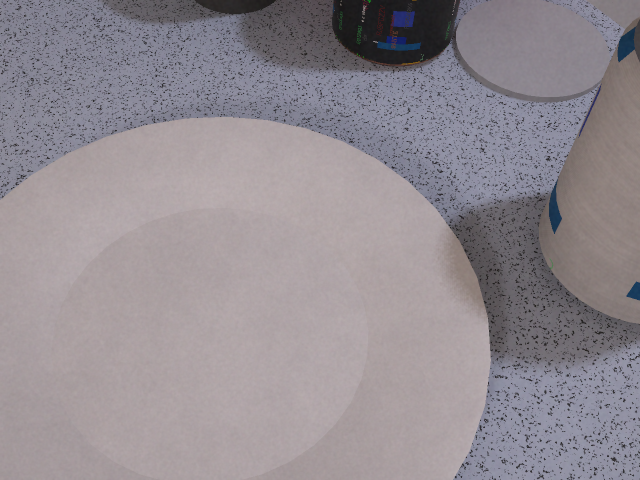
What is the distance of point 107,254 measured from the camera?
0.353 meters

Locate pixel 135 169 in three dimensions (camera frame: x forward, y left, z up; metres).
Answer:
(0.374, 0.091, 0.035)

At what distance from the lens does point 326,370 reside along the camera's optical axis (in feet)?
1.057

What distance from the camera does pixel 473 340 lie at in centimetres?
32.1

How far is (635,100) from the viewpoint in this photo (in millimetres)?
271

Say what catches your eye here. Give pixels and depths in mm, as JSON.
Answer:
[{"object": "coaster", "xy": [532, 50], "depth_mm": 455}]

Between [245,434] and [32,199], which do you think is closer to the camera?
[245,434]

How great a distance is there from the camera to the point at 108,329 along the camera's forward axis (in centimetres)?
33.0

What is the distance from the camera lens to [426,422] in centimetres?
30.1

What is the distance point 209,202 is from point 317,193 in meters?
0.054

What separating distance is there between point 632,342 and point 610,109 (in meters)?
0.114

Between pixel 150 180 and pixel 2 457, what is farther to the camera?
pixel 150 180

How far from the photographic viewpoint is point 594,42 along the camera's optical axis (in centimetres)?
46.2

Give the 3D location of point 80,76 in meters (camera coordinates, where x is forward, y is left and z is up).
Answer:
(0.430, 0.136, 0.093)

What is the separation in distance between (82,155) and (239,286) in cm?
10.6

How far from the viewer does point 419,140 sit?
41.2cm

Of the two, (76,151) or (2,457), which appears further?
(76,151)

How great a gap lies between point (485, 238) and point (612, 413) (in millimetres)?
101
